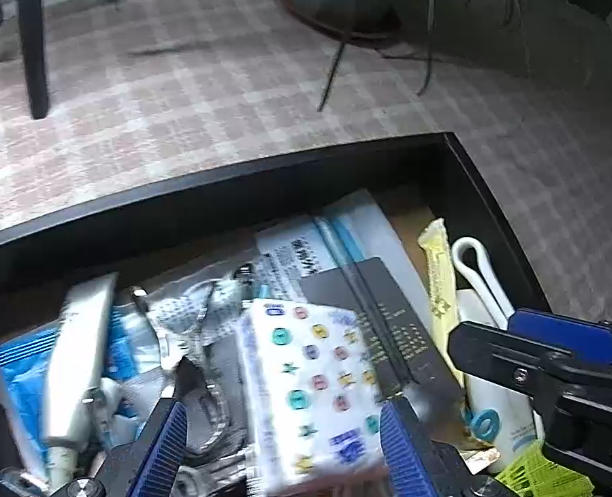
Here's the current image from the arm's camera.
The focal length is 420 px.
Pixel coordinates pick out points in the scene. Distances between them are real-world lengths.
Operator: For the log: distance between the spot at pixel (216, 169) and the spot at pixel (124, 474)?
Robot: approx. 6.2 inches
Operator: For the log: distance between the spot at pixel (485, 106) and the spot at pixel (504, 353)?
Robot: approx. 13.3 inches
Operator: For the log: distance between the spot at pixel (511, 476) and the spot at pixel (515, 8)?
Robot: approx. 29.2 inches
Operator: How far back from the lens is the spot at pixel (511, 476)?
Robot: approx. 6.9 inches
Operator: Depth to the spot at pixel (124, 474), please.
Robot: approx. 3.0 inches
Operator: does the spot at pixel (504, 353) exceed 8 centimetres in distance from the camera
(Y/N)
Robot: Y
